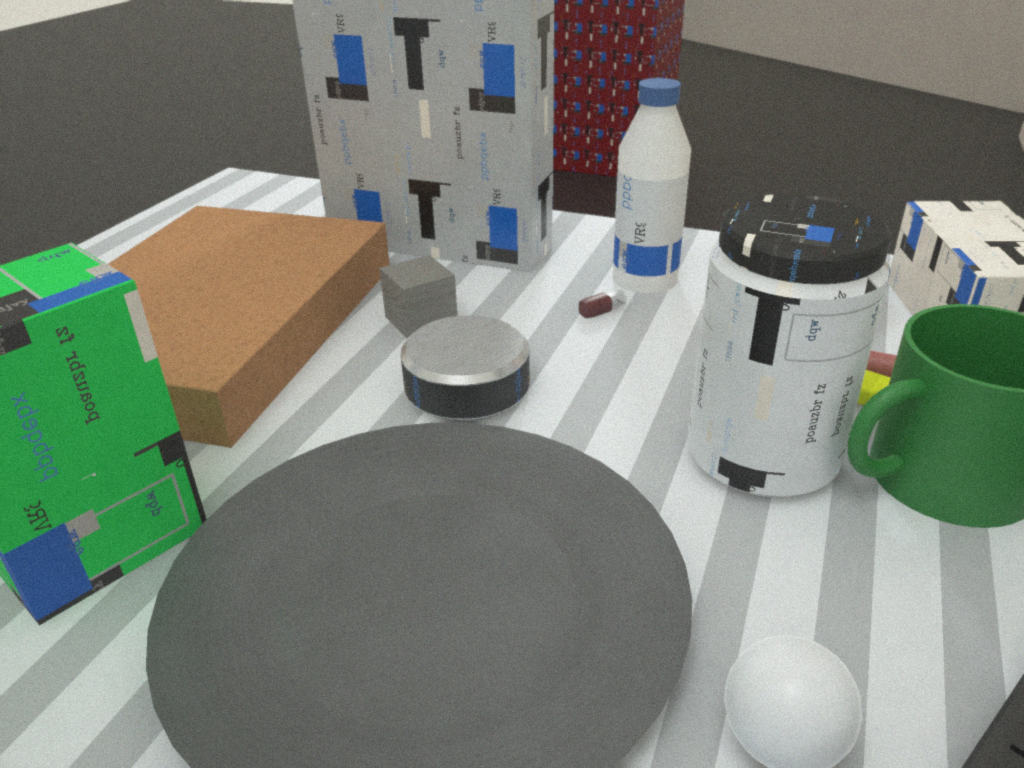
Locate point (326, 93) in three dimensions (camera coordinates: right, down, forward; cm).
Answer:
(-15.4, -24.0, 69.0)

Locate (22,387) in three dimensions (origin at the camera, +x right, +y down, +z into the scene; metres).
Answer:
(-0.209, 0.001, 0.356)

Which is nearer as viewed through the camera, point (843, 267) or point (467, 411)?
point (843, 267)

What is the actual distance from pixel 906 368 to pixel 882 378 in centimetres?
10.9

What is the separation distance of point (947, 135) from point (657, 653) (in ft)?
10.418

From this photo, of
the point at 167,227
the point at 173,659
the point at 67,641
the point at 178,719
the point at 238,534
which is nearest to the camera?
the point at 178,719

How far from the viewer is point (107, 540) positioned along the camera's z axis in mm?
414

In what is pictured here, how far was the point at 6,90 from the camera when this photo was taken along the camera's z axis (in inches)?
148.99

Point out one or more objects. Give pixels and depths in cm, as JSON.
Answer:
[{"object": "plate", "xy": [422, 610], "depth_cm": 40.2}, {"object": "plug", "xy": [601, 303], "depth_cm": 64.0}]

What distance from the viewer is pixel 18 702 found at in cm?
36.9

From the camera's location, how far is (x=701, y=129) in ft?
10.163

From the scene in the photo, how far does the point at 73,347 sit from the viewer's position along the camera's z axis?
36.6cm

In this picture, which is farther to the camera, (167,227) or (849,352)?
(167,227)

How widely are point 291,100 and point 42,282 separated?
136.02 inches

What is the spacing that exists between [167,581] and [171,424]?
3.02 inches

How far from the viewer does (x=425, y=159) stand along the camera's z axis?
27.18 inches

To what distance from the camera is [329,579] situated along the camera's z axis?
0.420 m

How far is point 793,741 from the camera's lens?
12.08 inches
